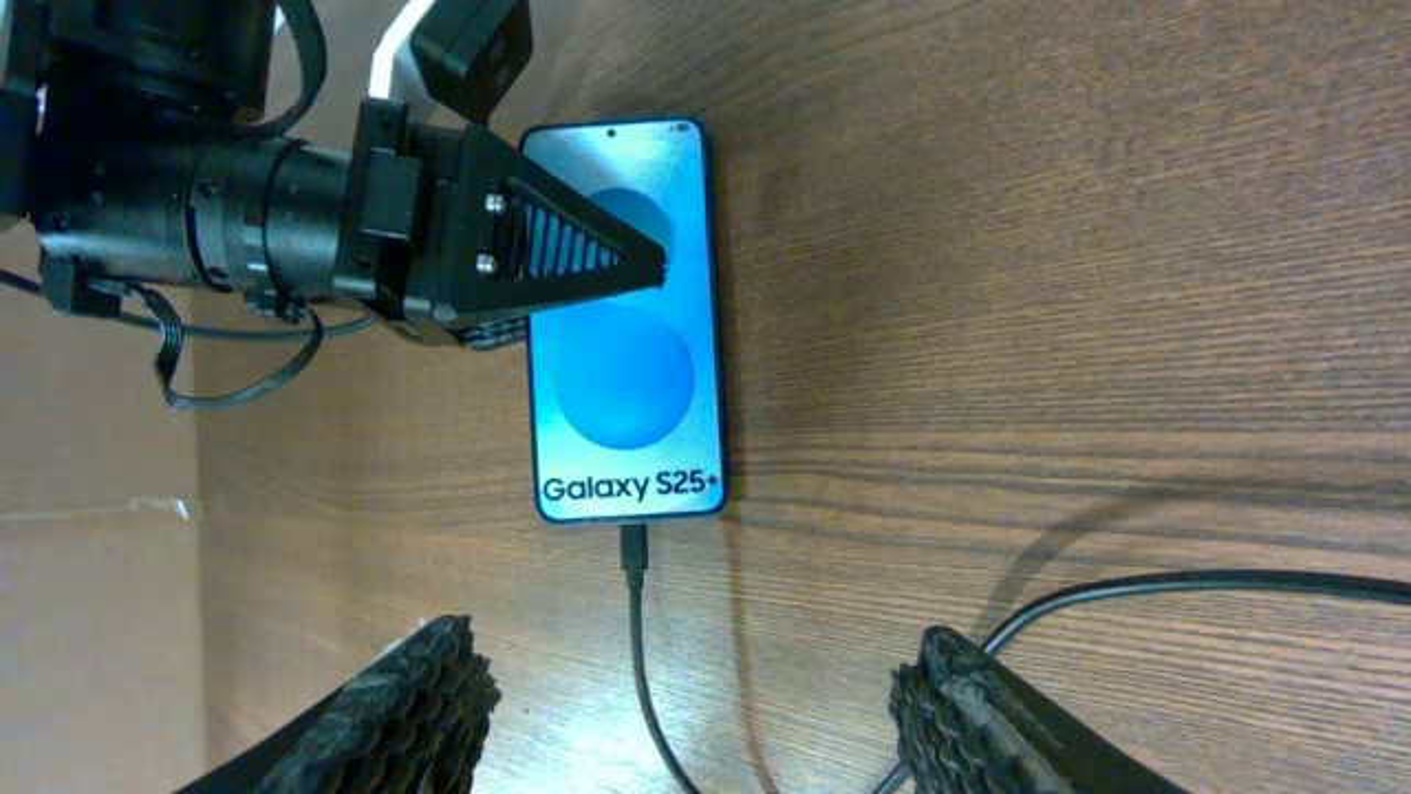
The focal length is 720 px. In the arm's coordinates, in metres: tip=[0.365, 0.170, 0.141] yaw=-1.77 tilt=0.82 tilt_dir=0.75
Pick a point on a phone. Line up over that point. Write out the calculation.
Phone: at (625, 351)
Spot straight below the gripper: (1042, 521)
Error right in the image ≈ -0.147 m
Error up in the image ≈ 0.055 m
Image right, in the arm's axes = (cos(yaw), sin(yaw)) = (cos(-1.77), sin(-1.77)) = (-0.198, -0.980)
Image up, in the arm's axes = (-sin(yaw), cos(yaw)) = (0.980, -0.198)
Move = error right × image right + error up × image up = -0.147 × (-0.198, -0.980) + 0.055 × (0.980, -0.198) = (0.083, 0.133) m
New position = tip + move = (0.365, 0.170) + (0.083, 0.133) = (0.448, 0.303) m
Length of the move = √(0.083² + 0.133²) = 0.157 m
Lined up already (within 0.02 m)? 0.157 ≥ 0.02, so no
